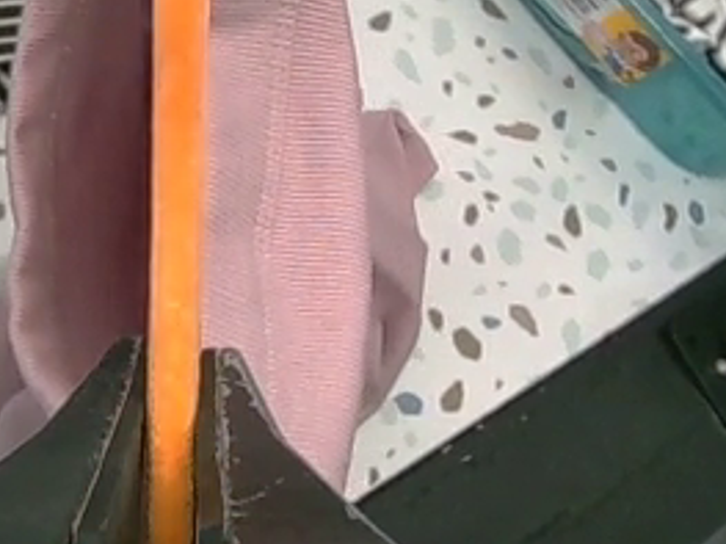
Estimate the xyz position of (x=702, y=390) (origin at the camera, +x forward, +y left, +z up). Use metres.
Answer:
(0.628, -0.186, -0.064)

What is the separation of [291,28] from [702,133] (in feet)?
1.53

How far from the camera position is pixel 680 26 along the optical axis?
669 mm

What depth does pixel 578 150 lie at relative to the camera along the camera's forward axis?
655mm

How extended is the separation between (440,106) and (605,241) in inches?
4.91

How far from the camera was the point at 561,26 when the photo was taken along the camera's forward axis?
659mm

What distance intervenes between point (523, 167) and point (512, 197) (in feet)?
0.07

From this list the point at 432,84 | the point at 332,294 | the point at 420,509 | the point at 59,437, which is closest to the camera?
the point at 59,437

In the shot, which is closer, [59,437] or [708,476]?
[59,437]

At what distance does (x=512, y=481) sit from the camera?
0.56 meters

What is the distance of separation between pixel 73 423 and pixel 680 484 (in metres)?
0.54

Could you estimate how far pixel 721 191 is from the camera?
699mm

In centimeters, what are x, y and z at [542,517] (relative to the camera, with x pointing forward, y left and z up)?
(55.7, -8.7, -12.0)

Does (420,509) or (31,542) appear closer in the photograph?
(31,542)

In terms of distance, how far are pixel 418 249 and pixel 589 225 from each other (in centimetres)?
12.9

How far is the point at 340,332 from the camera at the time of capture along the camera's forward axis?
0.751 feet

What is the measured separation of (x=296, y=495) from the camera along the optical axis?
9.1 centimetres

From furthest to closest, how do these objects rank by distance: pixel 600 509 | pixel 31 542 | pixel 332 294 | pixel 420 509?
pixel 600 509
pixel 420 509
pixel 332 294
pixel 31 542

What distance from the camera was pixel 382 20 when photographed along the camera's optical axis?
0.62m

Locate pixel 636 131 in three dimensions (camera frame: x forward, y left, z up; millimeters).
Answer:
(682, -167, 88)

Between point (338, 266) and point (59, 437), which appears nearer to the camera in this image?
point (59, 437)

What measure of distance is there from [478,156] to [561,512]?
0.20 metres

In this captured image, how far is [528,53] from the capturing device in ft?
2.17
